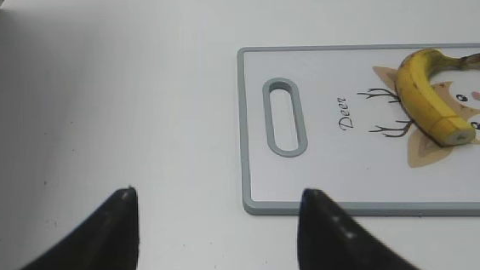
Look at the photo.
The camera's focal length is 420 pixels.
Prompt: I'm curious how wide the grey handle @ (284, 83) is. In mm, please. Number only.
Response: 42

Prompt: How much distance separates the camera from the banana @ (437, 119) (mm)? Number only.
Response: 410

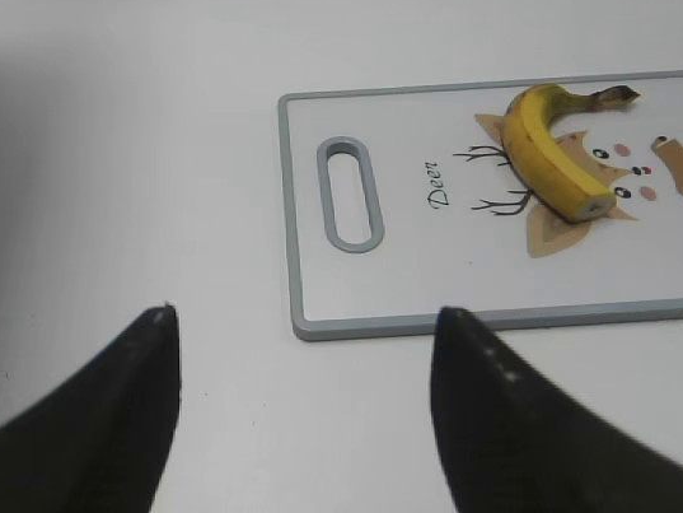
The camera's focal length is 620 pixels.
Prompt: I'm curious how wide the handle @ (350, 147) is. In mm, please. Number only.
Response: 40

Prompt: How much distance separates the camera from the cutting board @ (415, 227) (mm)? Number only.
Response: 436

